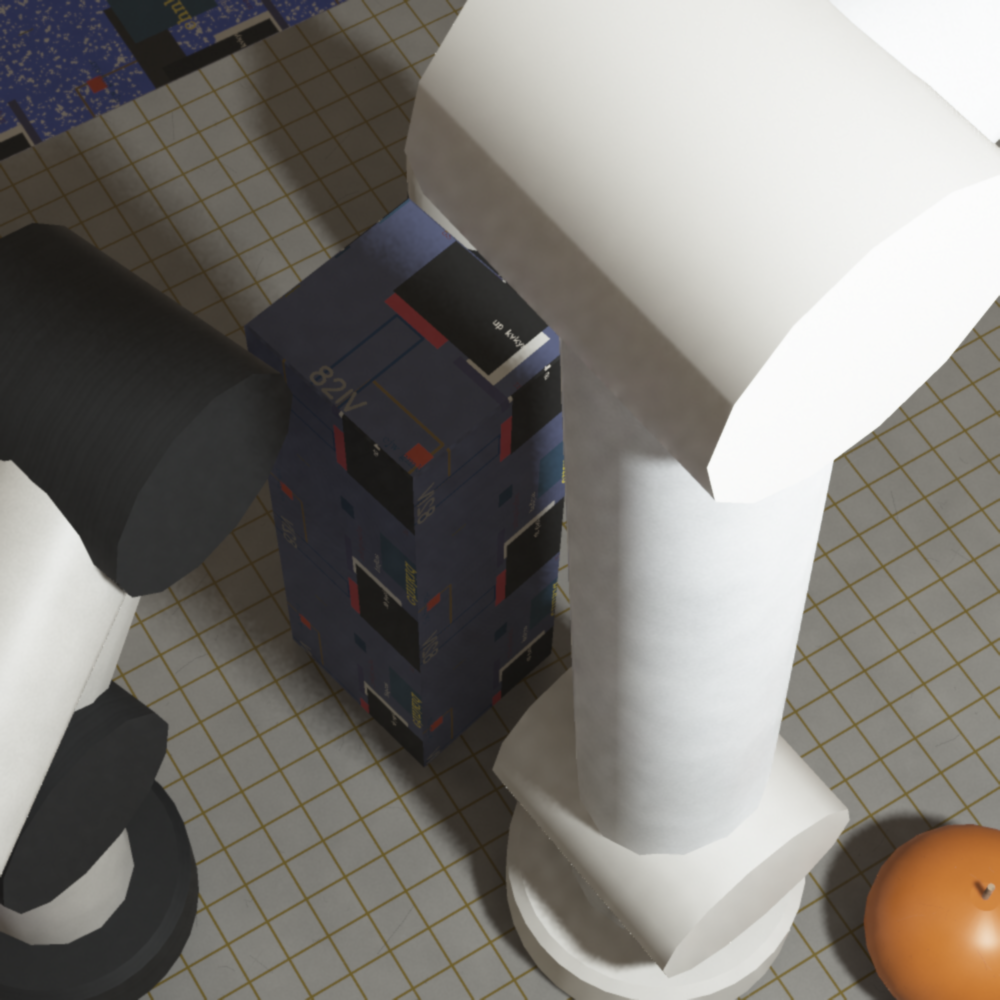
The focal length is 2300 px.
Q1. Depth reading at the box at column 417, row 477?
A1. 66.8 centimetres

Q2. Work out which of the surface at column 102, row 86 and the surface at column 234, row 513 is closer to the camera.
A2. the surface at column 234, row 513

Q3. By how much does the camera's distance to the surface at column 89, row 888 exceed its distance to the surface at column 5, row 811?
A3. 15.4 centimetres

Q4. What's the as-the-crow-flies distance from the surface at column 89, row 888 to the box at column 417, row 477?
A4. 20.5 centimetres

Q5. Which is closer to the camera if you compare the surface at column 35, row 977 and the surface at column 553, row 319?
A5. the surface at column 553, row 319

